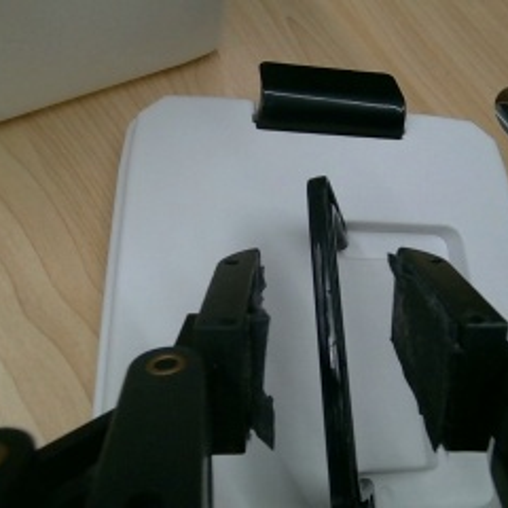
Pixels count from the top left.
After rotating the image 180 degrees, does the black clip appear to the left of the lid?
Yes
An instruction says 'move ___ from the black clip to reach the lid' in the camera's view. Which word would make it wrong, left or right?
Right
